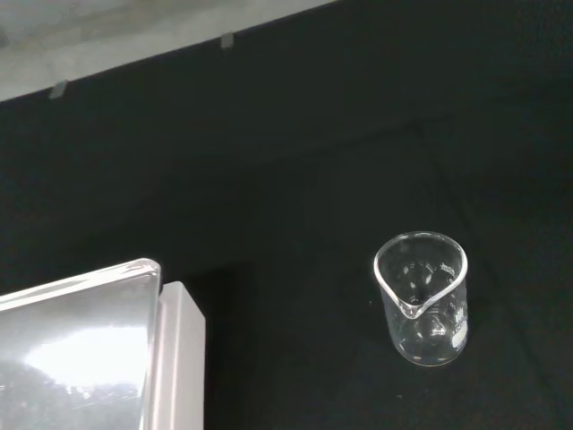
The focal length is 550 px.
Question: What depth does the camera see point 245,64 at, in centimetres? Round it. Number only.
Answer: 72

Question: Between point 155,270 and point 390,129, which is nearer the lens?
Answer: point 155,270

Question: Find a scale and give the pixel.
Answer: 107,348

